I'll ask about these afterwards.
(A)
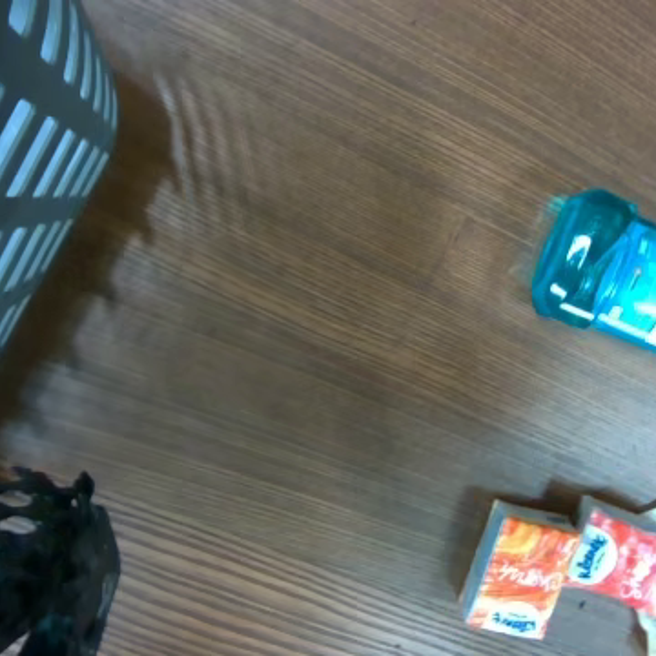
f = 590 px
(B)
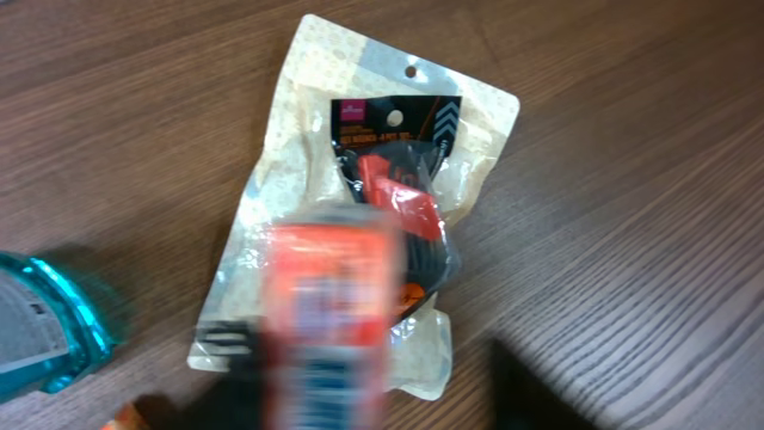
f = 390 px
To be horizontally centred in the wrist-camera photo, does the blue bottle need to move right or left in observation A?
left
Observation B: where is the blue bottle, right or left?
left
